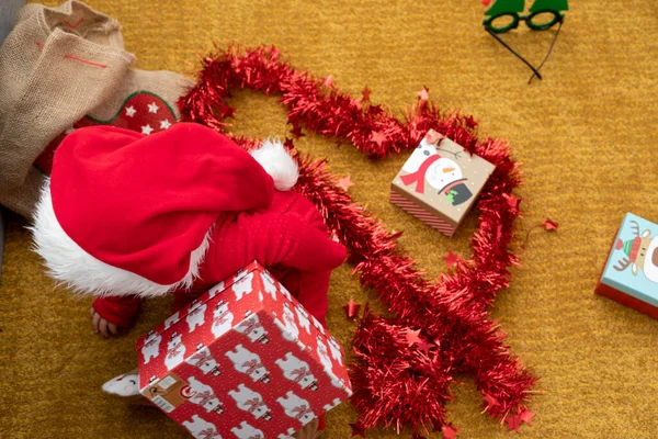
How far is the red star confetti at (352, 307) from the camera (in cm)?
122.8
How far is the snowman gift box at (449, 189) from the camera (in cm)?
125.6
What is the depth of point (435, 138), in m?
1.29
